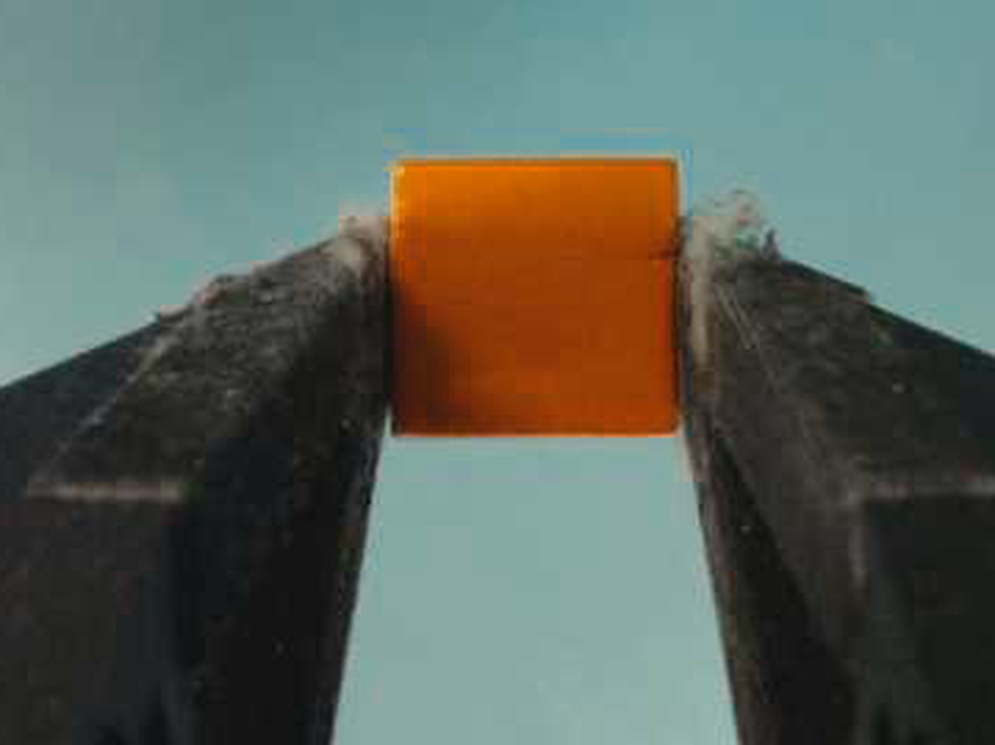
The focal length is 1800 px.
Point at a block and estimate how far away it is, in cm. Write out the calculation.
Location: (533, 267)
Edges: (392, 296), (672, 296)
Size in pixels = 672 - 392 = 280 px
Actual size ≈ 2.2 cm
Depth = focal length * actual size / size in pixels = 1800 * 2.2 / 280 = 14.1 cm
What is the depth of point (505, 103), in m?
0.29
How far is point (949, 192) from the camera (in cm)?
28.5
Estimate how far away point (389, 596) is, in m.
0.29
